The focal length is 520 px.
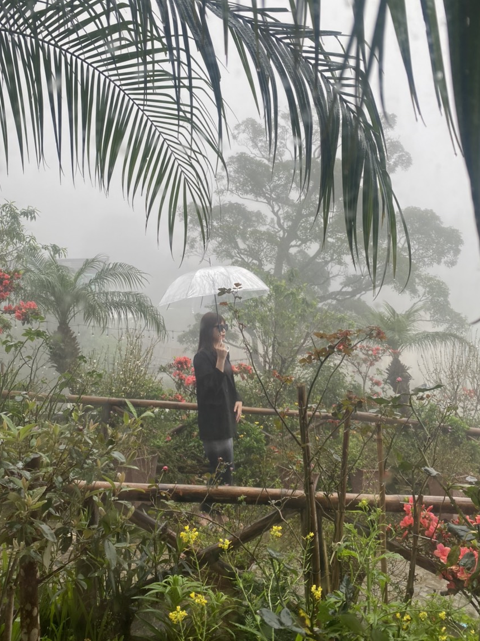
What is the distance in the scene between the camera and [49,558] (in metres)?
0.95

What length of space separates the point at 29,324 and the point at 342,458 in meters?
3.88

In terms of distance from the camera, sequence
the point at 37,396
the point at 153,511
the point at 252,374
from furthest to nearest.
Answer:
the point at 252,374 > the point at 37,396 > the point at 153,511

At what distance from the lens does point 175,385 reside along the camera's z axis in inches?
198

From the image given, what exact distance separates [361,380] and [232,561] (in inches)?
169

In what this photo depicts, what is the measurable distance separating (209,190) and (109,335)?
4715mm

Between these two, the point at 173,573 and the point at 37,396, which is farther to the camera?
the point at 37,396

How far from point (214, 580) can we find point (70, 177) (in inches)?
225

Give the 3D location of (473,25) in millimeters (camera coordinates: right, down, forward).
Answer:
(126, -159, 279)

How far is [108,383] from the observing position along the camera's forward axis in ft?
15.9

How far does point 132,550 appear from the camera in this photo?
1180 mm

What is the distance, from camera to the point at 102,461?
1.05 meters

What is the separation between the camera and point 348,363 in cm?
525

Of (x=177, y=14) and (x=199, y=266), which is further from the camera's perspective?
(x=199, y=266)

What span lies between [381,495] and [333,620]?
37 centimetres

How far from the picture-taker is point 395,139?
220 inches

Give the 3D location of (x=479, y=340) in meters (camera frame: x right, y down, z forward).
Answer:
(2.25, 0.19, 4.92)

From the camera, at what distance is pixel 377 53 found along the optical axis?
0.30 metres

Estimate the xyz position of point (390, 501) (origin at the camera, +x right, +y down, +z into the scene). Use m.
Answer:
(0.40, 0.48, 1.41)

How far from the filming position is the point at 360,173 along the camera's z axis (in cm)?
105

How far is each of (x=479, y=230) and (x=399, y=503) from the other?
4.32 ft

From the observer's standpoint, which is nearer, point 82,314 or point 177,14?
point 177,14

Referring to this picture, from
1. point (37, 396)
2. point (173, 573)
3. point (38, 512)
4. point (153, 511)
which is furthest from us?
point (37, 396)
